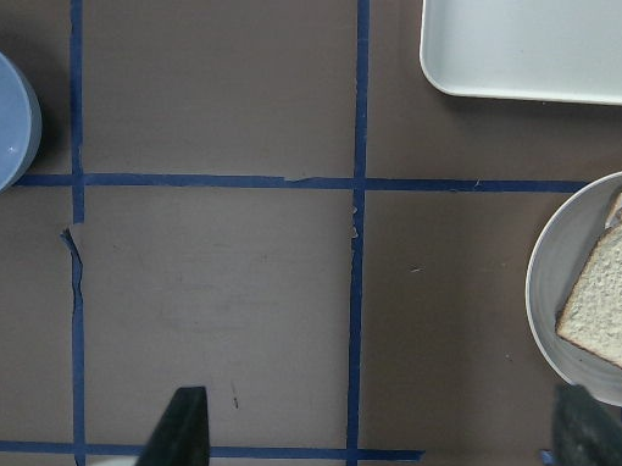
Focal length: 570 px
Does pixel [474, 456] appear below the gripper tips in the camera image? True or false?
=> True.
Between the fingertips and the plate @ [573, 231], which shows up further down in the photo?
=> The fingertips.
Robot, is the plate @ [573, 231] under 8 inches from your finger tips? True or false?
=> False.
